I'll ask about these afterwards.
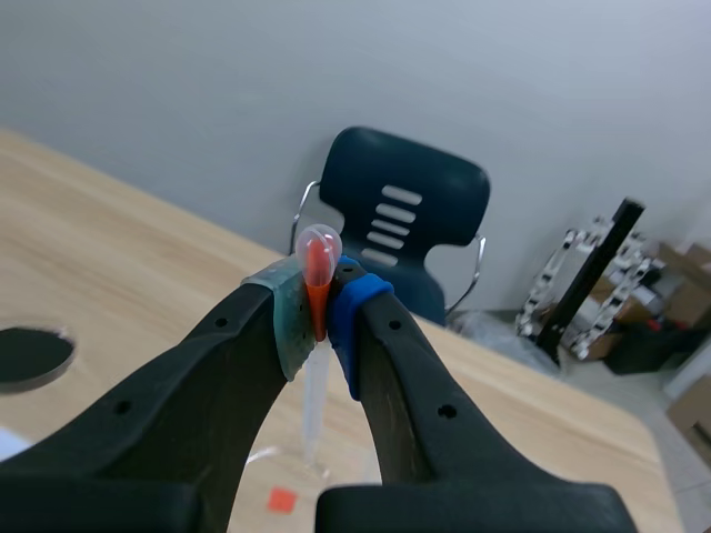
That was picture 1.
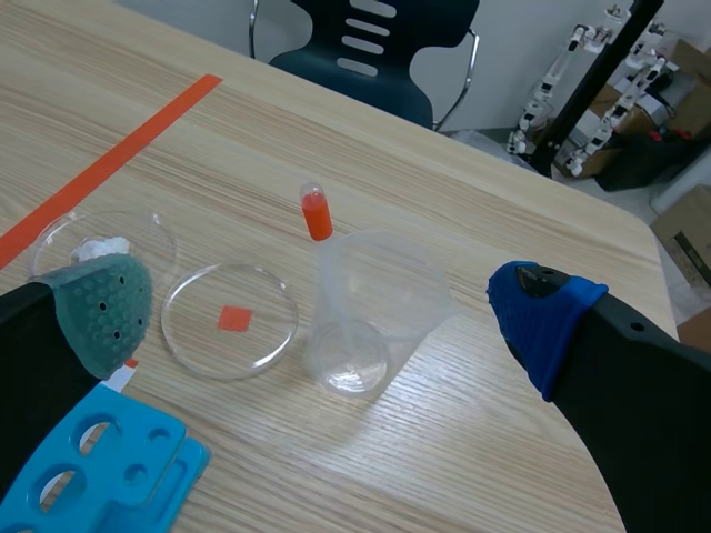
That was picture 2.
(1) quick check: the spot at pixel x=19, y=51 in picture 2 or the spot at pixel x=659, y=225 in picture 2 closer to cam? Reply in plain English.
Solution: The nearer one is the spot at pixel x=19, y=51 in picture 2.
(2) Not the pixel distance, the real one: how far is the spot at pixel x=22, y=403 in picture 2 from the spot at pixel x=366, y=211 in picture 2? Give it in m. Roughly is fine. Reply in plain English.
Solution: They're about 0.35 m apart.
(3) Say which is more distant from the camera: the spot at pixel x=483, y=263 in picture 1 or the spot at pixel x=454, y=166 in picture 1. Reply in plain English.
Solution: The spot at pixel x=483, y=263 in picture 1 is farther.
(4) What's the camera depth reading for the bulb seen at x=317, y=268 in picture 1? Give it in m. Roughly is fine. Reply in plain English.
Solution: Looks like 0.11 m.
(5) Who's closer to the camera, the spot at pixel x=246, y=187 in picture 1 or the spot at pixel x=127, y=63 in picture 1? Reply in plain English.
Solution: The spot at pixel x=127, y=63 in picture 1 is nearer.
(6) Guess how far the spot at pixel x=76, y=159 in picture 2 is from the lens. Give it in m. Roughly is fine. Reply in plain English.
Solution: The camera is 0.36 m from the spot at pixel x=76, y=159 in picture 2.
